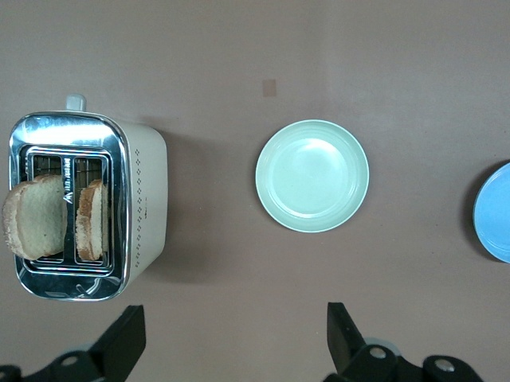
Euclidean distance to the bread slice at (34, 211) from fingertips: 340mm.
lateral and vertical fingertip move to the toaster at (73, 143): 218mm to the left, then 106mm up.
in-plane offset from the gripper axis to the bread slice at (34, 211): 264mm to the left, then 23mm up.
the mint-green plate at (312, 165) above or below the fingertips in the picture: Above.
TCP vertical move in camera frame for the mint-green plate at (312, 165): Up.
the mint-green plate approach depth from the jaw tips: 398mm.
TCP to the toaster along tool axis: 225mm.
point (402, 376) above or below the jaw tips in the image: Below.
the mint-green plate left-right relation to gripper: Right.
